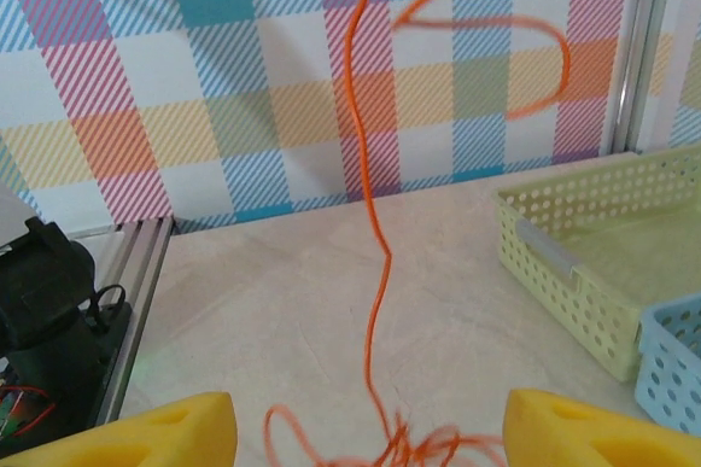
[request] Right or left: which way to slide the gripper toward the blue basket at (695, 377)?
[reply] Right.
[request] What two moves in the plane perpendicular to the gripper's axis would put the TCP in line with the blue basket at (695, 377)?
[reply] 7.7 inches right, then 4.9 inches down.
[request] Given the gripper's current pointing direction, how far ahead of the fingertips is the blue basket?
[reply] 5.8 inches.
